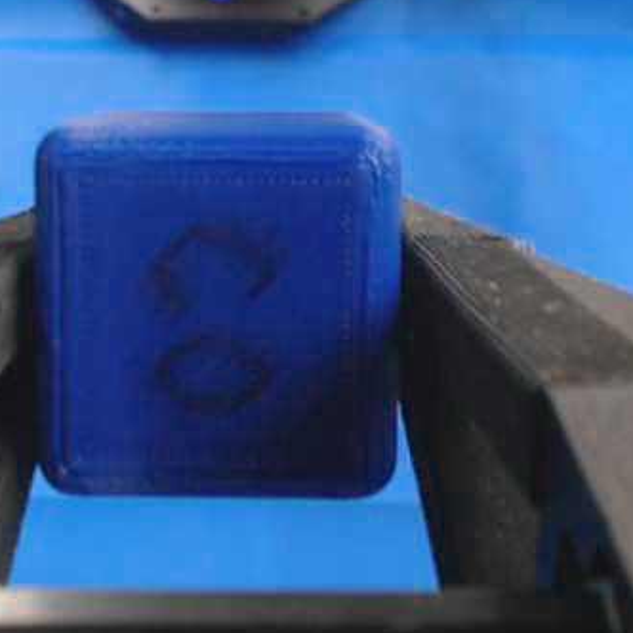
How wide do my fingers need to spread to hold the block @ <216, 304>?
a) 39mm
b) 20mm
a
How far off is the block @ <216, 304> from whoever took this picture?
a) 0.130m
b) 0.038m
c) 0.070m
a
